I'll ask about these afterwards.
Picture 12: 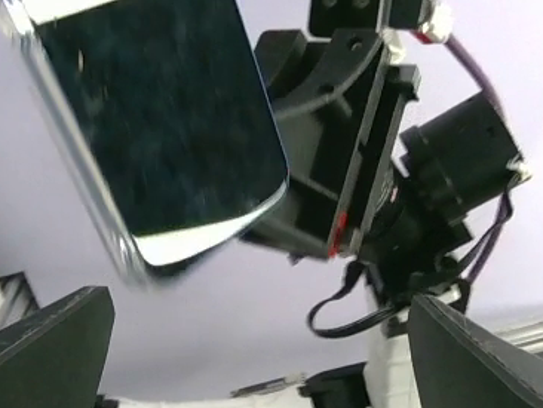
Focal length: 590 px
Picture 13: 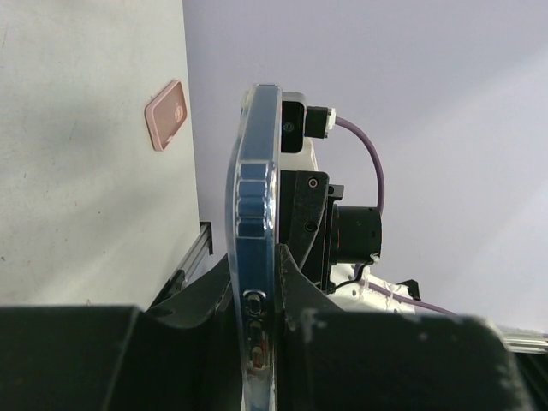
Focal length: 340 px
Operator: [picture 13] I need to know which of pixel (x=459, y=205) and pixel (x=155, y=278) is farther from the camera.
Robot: The farther one is pixel (x=459, y=205).
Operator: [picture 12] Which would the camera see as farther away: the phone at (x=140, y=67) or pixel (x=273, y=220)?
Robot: My answer is pixel (x=273, y=220).
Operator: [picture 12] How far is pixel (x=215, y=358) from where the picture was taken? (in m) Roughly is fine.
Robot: Maybe 0.85 m.
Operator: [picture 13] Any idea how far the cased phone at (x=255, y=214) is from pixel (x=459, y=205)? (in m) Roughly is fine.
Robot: It's about 0.85 m.
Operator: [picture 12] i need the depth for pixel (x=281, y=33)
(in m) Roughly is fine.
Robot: 0.27 m, roughly.
